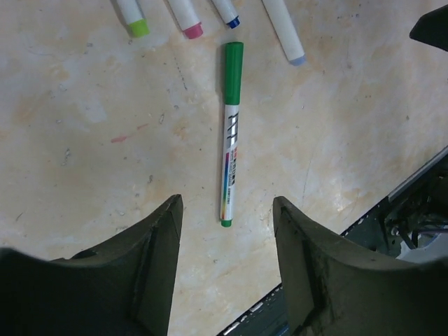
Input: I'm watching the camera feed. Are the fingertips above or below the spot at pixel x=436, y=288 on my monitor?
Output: above
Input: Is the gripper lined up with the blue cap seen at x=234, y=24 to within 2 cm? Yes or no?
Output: no
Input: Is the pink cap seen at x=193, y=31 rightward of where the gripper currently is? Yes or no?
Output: no
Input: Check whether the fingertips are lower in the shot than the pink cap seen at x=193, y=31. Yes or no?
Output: yes
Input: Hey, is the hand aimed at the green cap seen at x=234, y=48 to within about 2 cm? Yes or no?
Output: no
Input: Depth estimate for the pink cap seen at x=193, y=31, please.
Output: 16.5 cm
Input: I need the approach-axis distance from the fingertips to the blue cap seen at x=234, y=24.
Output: 10.4 cm
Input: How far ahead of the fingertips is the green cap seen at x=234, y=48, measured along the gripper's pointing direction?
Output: 9.3 cm
